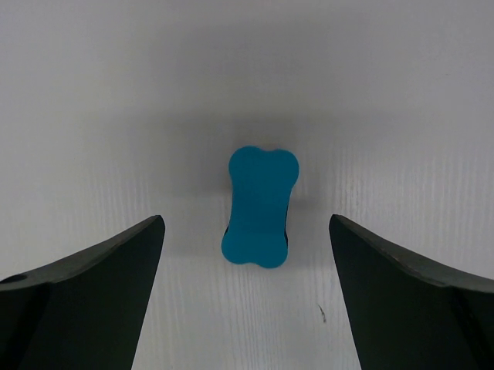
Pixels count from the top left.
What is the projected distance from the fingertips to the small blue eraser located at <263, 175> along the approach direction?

3 centimeters

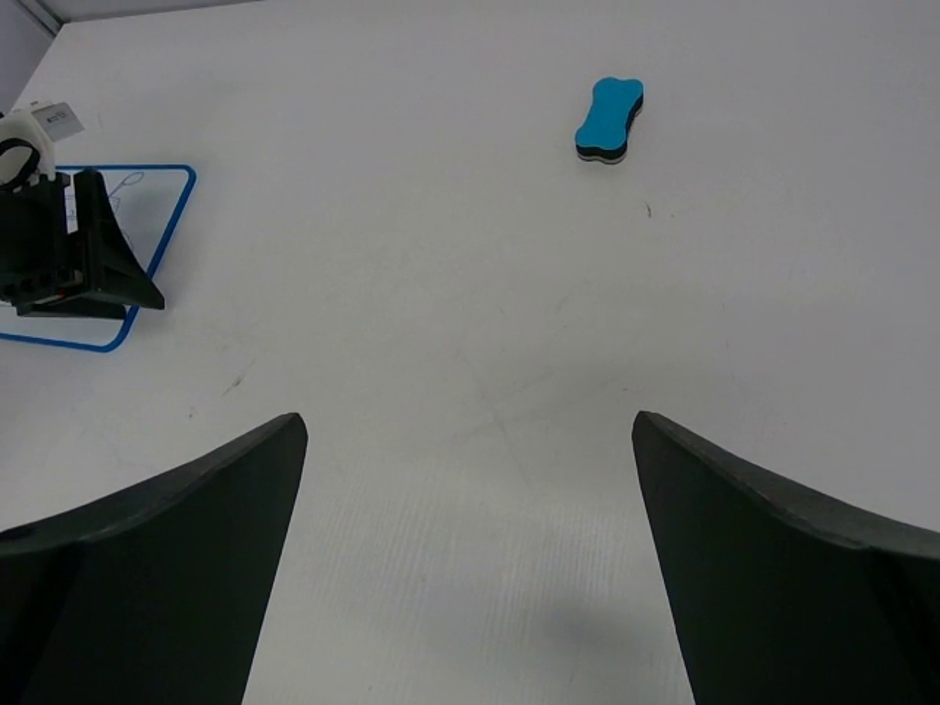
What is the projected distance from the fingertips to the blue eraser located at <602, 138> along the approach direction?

34 centimeters

